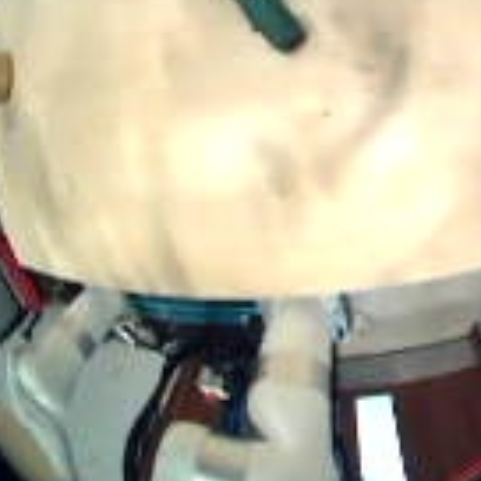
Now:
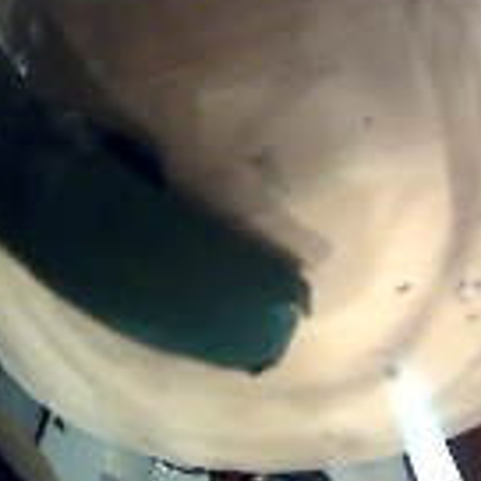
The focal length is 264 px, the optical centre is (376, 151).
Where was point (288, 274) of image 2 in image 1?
[305, 34]
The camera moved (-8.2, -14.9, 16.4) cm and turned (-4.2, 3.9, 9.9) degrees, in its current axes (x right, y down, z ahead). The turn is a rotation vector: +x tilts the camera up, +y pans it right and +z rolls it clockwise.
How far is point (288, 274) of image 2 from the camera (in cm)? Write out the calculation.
Match in image 1: (305, 34)
Lens distortion: too large to triangulate
Estimated depth ≈ 6.4 cm
